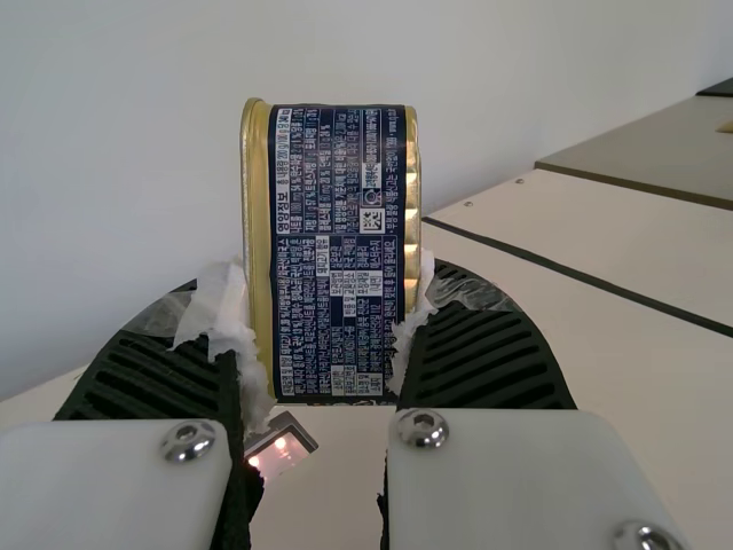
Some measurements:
Prompt: Compute the depth of point (x=97, y=169) in camera coordinates.
Response: The camera is 45.5 cm from point (x=97, y=169).

Prompt: I'd like the distance from the camera to the can at (x=341, y=252).
Response: 11.3 cm, roughly.

Prompt: What depth does the camera see point (x=698, y=211) at?
Response: Estimated at 64.0 cm.

Prompt: Is point (x=14, y=250) in excess of 70 cm from the lens? Answer yes or no.
Response: No

